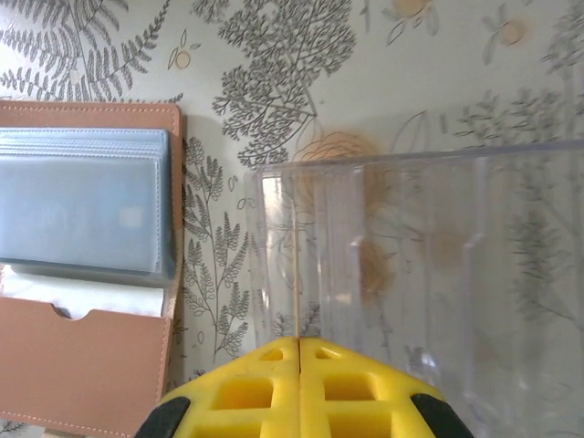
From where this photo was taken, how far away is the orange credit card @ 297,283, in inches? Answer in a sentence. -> As far as I can tell, the orange credit card @ 297,283 is 6.4 in from the camera.
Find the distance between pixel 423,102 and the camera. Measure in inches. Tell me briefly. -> The depth of pixel 423,102 is 5.9 in.
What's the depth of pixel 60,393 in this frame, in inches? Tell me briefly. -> Pixel 60,393 appears at a camera distance of 6.8 in.
